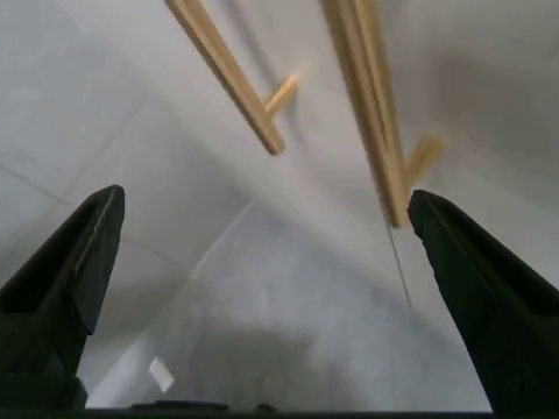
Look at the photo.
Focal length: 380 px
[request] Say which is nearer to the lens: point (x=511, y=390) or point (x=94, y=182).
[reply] point (x=511, y=390)
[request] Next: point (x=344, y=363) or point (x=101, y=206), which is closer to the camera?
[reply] point (x=101, y=206)
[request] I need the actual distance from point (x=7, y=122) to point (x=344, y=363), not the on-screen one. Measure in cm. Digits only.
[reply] 64.1
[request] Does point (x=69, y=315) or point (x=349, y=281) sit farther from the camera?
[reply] point (x=349, y=281)
